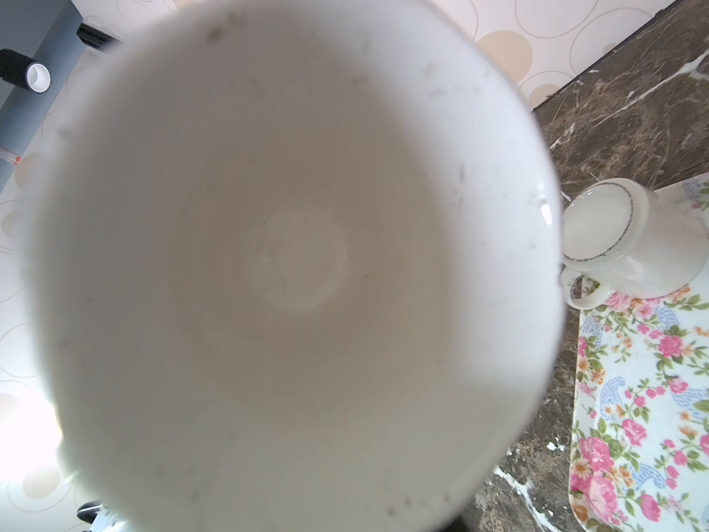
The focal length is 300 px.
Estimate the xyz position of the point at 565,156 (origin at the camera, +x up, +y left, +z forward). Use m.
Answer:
(0.150, -0.309, 0.411)

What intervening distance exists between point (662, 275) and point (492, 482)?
0.299 m

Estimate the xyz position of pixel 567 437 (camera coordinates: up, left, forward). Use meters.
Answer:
(-0.169, -0.225, 0.298)

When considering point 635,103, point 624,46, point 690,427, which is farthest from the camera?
point 624,46

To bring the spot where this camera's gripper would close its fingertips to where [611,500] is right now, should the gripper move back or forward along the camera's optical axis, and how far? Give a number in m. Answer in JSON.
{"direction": "forward", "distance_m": 0.150}

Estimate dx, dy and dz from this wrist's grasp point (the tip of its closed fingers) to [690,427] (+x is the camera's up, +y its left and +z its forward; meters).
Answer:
(-0.066, -0.251, 0.114)

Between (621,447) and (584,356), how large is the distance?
77 millimetres

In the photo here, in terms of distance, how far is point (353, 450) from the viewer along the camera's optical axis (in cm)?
7.6

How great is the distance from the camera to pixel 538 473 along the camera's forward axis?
318 millimetres

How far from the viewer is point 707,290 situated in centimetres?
22.1

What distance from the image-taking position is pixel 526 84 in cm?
51.1

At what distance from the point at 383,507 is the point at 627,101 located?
493 mm

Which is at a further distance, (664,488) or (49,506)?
(49,506)

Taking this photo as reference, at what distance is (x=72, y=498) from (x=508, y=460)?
0.850 metres

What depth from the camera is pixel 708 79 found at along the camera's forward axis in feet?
0.865

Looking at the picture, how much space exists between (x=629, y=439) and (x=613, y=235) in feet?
0.553

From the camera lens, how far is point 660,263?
8.78 inches

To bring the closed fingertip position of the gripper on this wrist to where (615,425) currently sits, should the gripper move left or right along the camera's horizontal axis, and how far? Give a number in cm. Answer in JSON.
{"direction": "right", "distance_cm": 23.5}

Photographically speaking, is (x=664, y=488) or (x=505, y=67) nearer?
(x=664, y=488)

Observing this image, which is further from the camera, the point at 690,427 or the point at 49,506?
the point at 49,506

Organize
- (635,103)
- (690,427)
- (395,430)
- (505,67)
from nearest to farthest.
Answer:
(395,430) < (690,427) < (635,103) < (505,67)

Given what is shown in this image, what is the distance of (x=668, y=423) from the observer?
0.221 metres

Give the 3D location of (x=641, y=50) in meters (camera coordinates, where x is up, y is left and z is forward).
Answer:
(0.252, -0.358, 0.341)

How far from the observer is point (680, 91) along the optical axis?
0.285 metres

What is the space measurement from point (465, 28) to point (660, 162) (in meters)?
0.346

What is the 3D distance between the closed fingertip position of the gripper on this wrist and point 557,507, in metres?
0.331

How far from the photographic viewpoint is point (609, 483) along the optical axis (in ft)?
0.820
